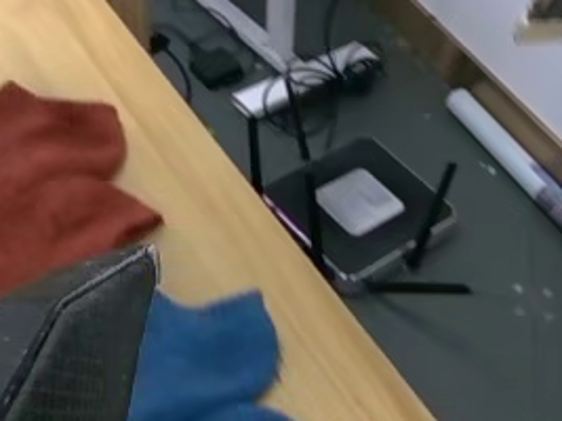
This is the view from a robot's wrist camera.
With point (211,219) set to zero depth, point (544,163) sits at 0.963 m.
The range offset of point (1,85) beyond point (245,278) is 0.098 m.
The photo places point (419,217) at a depth of 1.306 m.
Point (453,81) has a depth from the camera of 1.613 m.
The camera depth at point (85,276) is 0.091 m.
Taking depth into account, point (419,217) and point (544,163) are 0.284 m apart.
